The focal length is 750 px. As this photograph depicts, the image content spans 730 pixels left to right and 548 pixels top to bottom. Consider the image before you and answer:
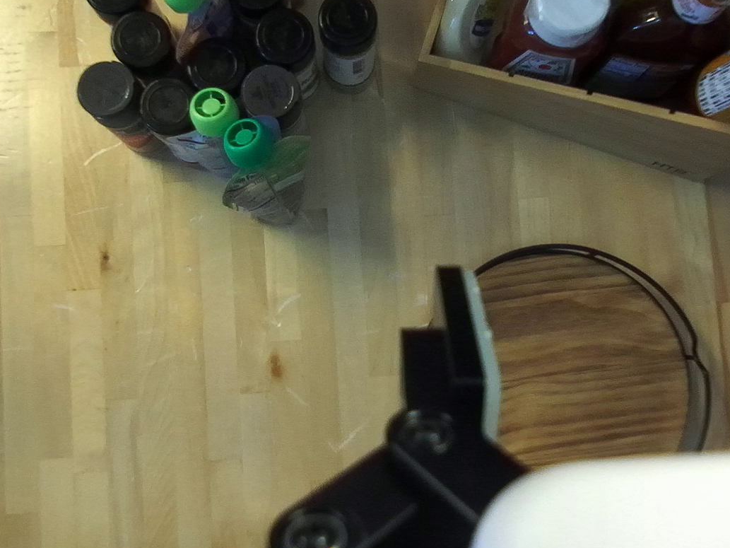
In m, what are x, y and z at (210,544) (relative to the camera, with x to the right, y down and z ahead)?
(-0.128, 0.227, 0.624)

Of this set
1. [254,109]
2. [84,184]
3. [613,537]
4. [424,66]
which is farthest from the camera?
[84,184]

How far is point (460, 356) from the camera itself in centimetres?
11.5

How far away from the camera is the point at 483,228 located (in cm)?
65.1

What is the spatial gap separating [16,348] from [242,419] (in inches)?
7.89

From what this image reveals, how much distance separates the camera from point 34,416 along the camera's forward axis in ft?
2.075

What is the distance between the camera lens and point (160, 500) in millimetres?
627

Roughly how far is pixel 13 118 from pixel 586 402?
1.793ft

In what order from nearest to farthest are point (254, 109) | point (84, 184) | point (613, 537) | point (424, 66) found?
point (613, 537) < point (254, 109) < point (424, 66) < point (84, 184)

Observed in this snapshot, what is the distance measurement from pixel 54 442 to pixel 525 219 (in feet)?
1.458

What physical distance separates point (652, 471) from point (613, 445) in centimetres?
57.5

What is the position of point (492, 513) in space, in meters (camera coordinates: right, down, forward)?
(0.013, 0.025, 0.077)

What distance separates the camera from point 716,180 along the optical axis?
0.657 m

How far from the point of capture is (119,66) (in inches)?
21.56

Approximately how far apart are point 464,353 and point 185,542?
575 mm

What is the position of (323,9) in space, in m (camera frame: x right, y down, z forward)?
(-0.031, -0.197, 0.559)

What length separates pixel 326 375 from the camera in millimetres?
638

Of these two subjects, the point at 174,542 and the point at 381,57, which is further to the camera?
the point at 381,57

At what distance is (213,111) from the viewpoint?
19.96 inches

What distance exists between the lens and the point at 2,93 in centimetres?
65.8

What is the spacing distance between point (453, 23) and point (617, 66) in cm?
13.4

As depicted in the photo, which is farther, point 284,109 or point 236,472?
point 236,472

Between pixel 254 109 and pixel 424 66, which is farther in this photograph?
pixel 424 66
